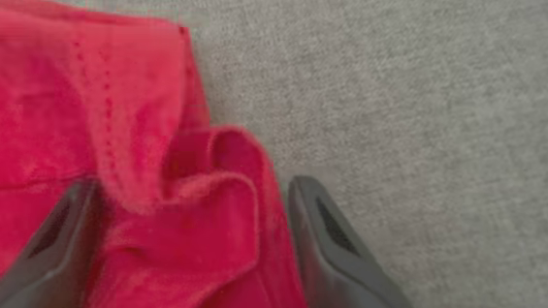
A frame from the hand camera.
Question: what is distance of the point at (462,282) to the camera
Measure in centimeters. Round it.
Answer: 9 cm

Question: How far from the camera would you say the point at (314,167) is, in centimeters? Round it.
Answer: 11 cm

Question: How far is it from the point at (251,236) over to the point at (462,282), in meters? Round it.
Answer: 0.04 m

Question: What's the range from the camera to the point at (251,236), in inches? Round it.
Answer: 4 in

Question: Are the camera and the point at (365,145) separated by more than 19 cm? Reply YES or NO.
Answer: NO

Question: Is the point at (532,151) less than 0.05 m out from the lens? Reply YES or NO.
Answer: NO

